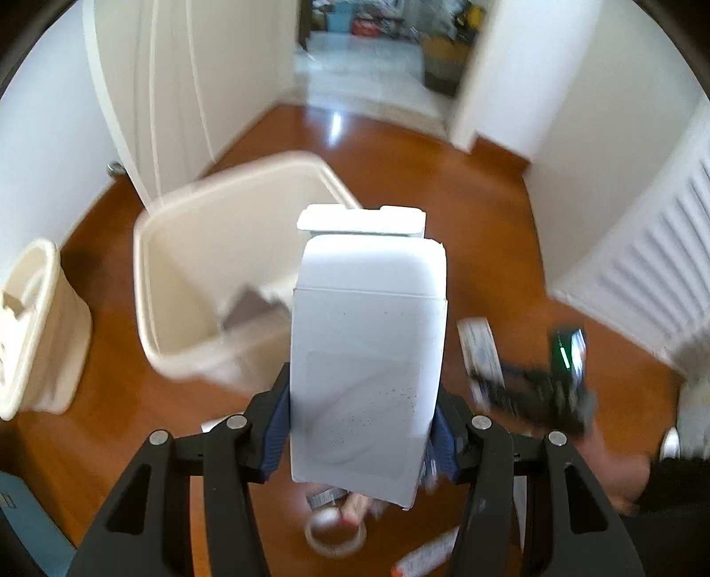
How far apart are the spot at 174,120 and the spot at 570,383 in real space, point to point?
32.9 inches
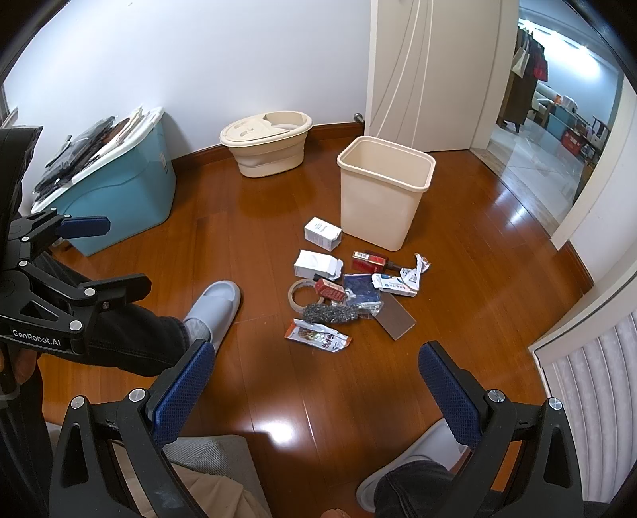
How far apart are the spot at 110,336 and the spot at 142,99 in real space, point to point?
40.9 inches
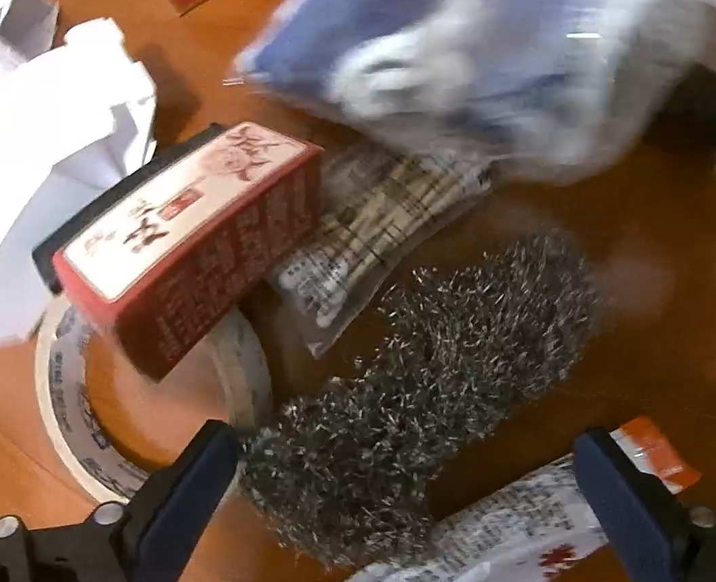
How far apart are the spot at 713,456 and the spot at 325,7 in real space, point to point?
10.5 inches
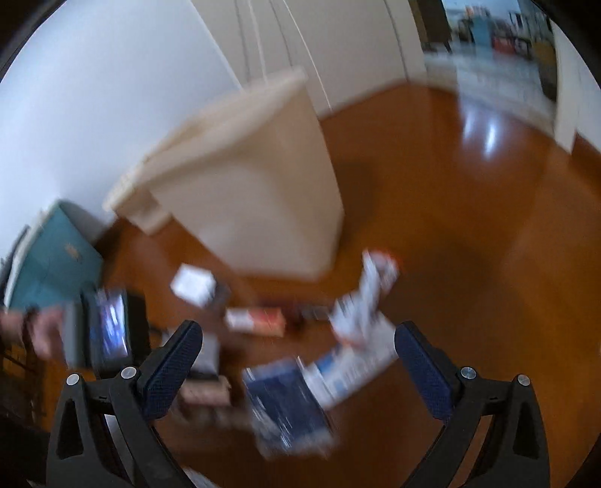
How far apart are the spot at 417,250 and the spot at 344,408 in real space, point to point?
9.6 inches
